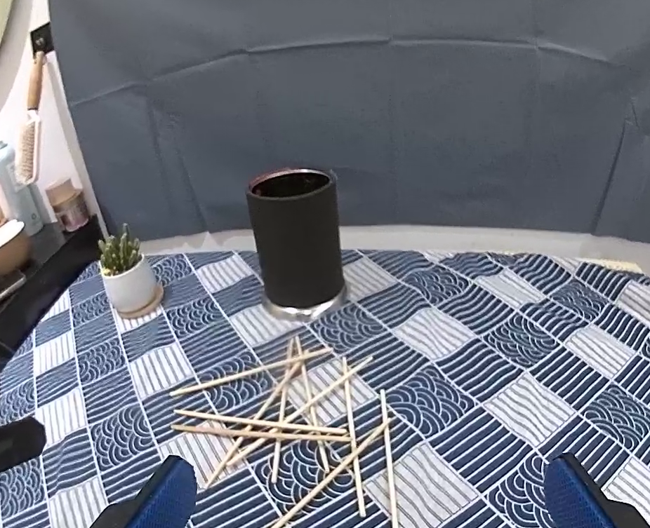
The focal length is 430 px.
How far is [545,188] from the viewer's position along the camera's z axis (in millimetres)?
629

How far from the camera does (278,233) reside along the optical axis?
49.4 cm

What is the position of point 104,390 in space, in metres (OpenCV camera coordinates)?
(-0.277, 0.144, 0.470)

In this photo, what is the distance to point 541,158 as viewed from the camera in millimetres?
604

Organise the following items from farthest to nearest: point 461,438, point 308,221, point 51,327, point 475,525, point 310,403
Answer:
point 51,327 → point 308,221 → point 310,403 → point 461,438 → point 475,525

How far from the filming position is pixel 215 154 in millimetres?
701

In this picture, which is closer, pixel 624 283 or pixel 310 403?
pixel 310 403

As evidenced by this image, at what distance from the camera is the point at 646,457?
0.985ft

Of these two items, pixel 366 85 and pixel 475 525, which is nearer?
pixel 475 525

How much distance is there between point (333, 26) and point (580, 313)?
528 mm

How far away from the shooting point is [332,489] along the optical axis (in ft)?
1.101

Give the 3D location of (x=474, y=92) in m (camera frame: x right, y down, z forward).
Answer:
(0.212, -0.261, 0.577)

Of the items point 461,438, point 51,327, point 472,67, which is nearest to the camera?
point 461,438

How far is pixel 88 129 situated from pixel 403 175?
1.928 ft

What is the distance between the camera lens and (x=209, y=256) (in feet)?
2.343

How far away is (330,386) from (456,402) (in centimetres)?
13.1

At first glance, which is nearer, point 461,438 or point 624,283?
point 461,438

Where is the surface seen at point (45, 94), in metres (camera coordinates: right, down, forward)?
(-0.552, -0.360, 0.678)

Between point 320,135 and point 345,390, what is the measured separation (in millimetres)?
403

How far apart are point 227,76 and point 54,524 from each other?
638 mm

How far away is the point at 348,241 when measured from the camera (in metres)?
0.747

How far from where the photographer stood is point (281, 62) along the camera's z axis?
603 mm

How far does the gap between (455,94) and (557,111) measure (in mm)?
159
